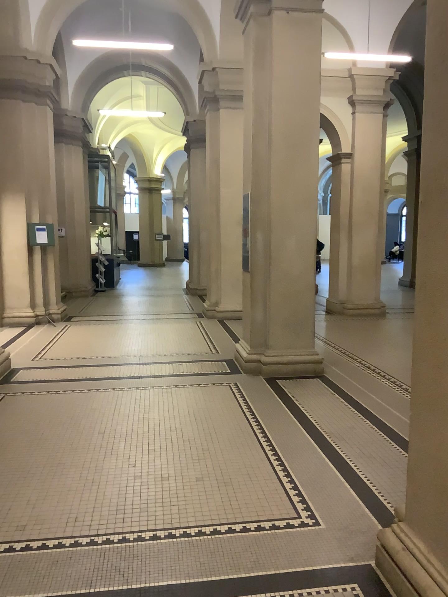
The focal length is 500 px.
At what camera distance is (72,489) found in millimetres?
3027

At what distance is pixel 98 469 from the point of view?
330cm

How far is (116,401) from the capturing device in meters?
4.66

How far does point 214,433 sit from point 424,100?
9.28 feet

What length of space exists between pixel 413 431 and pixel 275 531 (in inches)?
37.8

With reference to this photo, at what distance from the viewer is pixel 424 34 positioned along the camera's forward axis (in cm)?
203

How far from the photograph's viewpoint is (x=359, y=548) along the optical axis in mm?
2488

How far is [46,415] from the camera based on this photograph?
428 centimetres

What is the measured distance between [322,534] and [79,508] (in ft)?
4.45

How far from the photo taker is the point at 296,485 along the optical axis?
3.09 meters

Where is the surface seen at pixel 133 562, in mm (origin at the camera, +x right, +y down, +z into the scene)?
(-430, 1291, 2371)

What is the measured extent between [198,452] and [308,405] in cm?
137

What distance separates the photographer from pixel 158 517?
274 cm

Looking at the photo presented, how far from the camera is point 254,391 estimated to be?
497cm

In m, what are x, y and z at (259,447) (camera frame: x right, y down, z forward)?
(0.26, 1.15, 3.65)

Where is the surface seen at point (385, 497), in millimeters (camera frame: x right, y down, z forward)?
(973, 1231, 2982)
